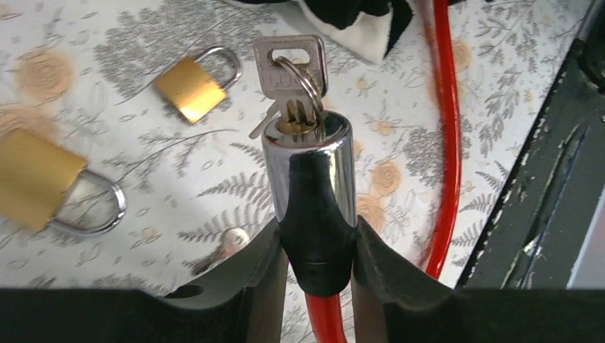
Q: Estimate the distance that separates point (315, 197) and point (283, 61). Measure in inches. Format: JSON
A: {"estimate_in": 1.5}
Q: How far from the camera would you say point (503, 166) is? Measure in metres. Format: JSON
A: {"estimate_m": 0.353}
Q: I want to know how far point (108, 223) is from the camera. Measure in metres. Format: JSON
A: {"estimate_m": 0.240}
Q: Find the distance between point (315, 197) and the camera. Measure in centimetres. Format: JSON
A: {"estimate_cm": 10.3}
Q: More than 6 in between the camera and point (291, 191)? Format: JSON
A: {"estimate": false}
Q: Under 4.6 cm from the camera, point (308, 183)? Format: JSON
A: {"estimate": false}
